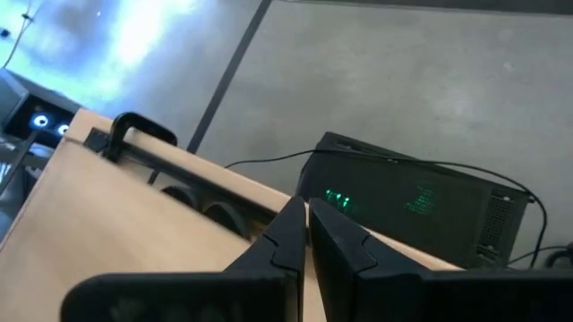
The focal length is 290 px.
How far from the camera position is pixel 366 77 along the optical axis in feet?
4.198

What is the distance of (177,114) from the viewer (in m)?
1.670

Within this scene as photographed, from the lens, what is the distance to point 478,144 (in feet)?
3.395

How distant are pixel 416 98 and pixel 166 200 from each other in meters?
1.143

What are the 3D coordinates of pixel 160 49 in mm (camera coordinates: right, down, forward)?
(-833, -738, 1918)

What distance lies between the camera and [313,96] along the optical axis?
4.435 ft

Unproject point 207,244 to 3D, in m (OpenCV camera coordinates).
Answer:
(-0.063, 0.067, 0.231)

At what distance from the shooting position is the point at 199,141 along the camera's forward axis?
1.532 metres

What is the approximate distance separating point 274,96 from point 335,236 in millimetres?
1404

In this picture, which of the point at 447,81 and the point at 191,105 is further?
the point at 191,105

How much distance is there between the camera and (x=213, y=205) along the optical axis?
0.401 meters

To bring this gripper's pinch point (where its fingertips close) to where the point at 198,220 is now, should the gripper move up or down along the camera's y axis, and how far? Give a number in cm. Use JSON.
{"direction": "down", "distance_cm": 3.1}

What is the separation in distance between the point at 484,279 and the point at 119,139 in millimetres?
574

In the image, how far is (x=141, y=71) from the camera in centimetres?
192.3

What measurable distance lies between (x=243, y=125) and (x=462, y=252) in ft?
3.652

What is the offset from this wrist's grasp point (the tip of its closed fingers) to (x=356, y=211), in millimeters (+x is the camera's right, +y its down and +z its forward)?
(146, 94, 542)

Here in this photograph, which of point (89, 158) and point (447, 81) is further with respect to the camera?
point (447, 81)

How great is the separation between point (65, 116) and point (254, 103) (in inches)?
40.16

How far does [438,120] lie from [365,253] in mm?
1201

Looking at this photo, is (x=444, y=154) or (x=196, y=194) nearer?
(x=196, y=194)

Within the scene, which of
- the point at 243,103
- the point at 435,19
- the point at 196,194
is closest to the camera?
the point at 196,194

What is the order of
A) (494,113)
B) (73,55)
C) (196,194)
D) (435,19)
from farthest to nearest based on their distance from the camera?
(73,55) → (435,19) → (494,113) → (196,194)

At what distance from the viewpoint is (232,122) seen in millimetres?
1484

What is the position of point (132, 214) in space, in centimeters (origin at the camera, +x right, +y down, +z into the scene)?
(-14.2, 4.9, 26.7)

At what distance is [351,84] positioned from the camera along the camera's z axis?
1297mm

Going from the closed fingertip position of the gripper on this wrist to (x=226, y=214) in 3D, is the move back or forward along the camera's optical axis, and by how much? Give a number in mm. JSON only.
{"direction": "forward", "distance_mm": 276}

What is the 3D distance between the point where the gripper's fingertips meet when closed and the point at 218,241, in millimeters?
143
